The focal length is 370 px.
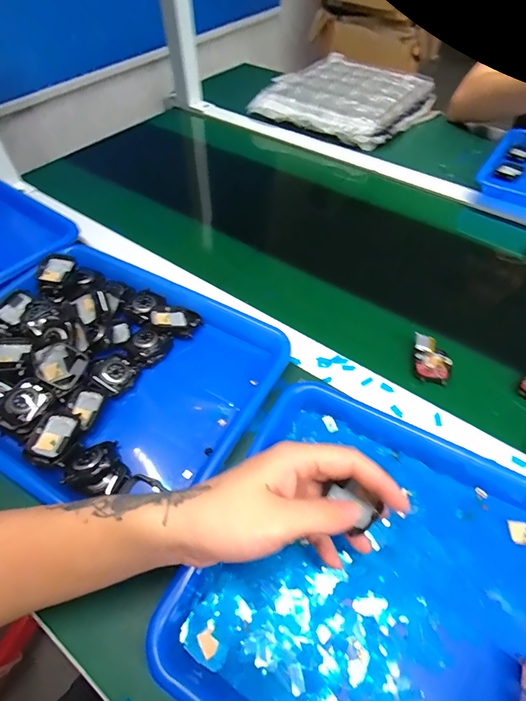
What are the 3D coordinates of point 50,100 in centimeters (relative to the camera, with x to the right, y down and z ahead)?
(-56.7, -66.6, 98.3)

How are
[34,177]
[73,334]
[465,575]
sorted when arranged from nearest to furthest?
[465,575], [73,334], [34,177]

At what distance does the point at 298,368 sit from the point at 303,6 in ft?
6.56

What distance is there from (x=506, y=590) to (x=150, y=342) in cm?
37.8

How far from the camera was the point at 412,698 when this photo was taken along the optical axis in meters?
0.24

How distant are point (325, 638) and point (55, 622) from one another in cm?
19.7

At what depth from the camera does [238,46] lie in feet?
5.24

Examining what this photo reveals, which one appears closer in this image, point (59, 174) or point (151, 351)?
point (151, 351)

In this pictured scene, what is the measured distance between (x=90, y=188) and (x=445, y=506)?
844mm

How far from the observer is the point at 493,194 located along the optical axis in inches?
23.08

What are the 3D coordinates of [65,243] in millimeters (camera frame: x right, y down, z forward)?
(-255, -139, 476)

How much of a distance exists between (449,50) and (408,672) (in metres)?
2.08

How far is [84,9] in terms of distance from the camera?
1043 mm

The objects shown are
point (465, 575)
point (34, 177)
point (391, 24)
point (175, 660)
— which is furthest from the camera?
point (391, 24)

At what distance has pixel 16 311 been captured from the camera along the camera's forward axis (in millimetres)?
423

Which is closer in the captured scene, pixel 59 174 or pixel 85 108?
pixel 59 174

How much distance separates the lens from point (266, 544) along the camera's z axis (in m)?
0.21

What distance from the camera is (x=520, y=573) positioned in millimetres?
291

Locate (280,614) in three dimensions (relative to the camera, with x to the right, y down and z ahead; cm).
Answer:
(1.2, 19.1, 26.7)

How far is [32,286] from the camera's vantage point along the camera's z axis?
1.441ft

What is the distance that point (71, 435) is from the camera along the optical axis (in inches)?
13.09

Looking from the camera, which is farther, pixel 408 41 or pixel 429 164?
pixel 408 41

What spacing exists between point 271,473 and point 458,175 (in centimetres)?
66.0
